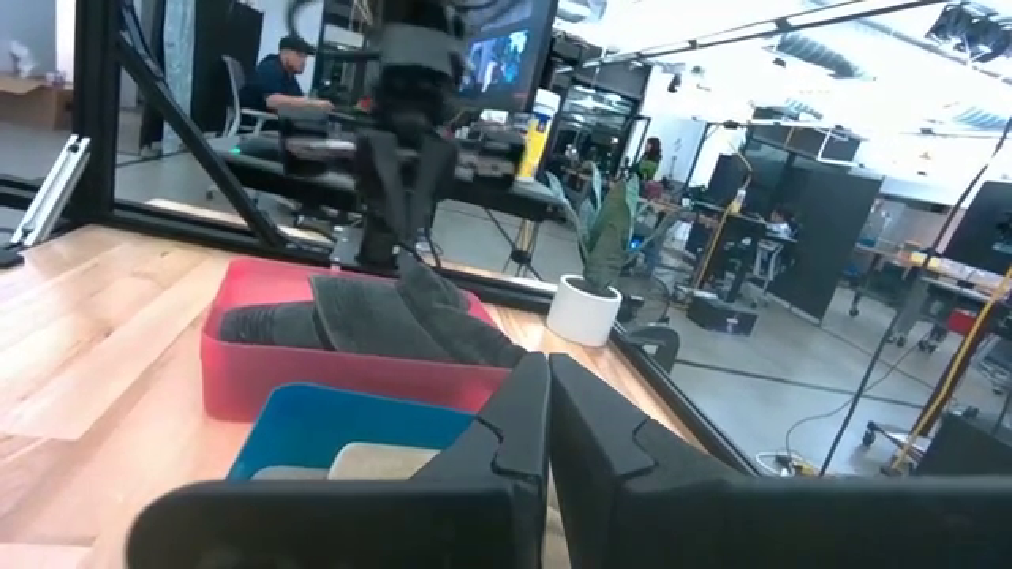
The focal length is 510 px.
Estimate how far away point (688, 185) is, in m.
4.54
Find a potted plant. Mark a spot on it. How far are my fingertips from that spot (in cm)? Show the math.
Where the fingertips would meet: at (552, 374), depth ≈ 10.9 cm
Potted plant: at (589, 299), depth ≈ 71.3 cm
Ahead = object depth - fingertip depth = 71.3 - 10.9 = 60.4 cm
Right of the fingertips ≈ 10.9 cm
Down from the fingertips ≈ -0.1 cm
Total distance = √(ahead² + right² + down²) = √(60.4² + 10.9² + (-0.1)²) = 61.4 cm
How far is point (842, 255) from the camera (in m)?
3.90
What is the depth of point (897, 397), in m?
3.47
